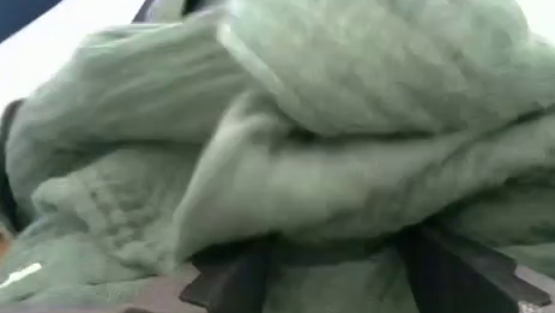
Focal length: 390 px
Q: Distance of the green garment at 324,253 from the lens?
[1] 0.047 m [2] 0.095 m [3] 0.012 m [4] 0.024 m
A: 2
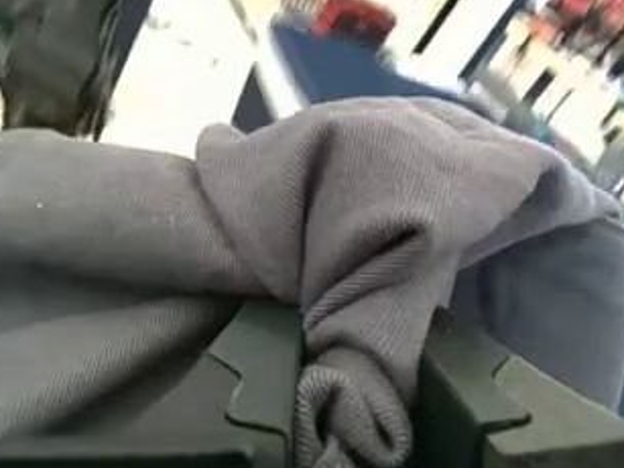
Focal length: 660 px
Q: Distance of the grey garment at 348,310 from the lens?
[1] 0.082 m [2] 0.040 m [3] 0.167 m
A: 1
